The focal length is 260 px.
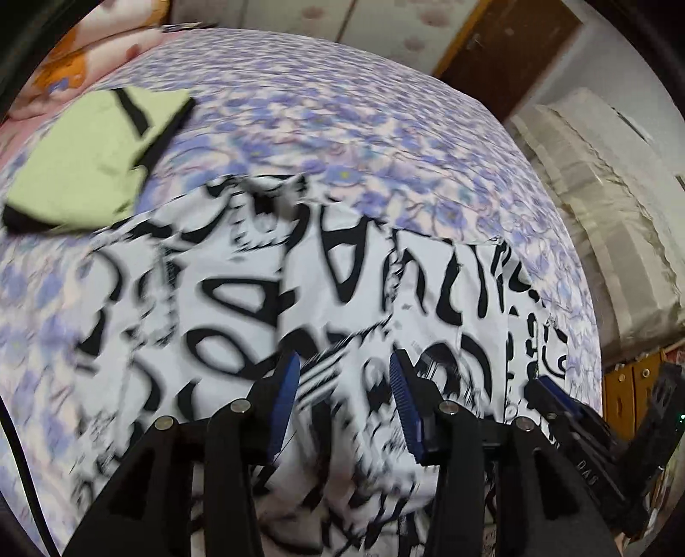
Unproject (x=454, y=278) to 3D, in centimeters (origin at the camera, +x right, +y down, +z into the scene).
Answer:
(11.7, -1.4, 25.5)

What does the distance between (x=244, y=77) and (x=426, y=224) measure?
53.1 centimetres

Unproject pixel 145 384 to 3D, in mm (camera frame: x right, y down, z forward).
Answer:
(-151, 71, 153)

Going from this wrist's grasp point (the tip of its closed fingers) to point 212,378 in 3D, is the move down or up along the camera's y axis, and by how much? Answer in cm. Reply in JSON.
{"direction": "down", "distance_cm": 3.2}

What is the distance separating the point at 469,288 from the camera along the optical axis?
0.839 feet

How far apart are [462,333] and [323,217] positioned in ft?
0.586

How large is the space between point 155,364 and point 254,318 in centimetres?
9.4

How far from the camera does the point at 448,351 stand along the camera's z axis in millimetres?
220

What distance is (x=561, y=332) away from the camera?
0.334 metres

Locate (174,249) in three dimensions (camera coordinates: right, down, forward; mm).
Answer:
(-158, -40, 212)

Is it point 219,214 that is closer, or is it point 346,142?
point 219,214

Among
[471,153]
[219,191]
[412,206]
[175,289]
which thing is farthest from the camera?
[471,153]

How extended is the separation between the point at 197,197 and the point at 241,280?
4.63 inches

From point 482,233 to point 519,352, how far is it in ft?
0.620

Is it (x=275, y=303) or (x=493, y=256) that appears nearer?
(x=275, y=303)

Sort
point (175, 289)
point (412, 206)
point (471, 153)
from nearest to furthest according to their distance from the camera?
1. point (175, 289)
2. point (412, 206)
3. point (471, 153)

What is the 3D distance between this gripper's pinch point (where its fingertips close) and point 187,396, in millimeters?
129

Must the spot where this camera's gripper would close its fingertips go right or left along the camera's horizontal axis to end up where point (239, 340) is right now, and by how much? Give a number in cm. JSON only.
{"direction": "left", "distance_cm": 8.2}

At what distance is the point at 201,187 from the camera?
249 mm

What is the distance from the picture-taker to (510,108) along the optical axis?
1736mm

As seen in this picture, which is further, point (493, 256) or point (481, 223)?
point (481, 223)

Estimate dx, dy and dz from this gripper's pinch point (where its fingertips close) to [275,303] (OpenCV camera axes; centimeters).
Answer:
(-5.6, -2.5, 9.2)

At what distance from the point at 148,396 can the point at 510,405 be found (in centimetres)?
37.7

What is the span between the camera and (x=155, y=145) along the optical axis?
0.782ft

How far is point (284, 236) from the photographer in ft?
0.823

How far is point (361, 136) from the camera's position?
388 mm

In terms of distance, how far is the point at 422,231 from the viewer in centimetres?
31.7
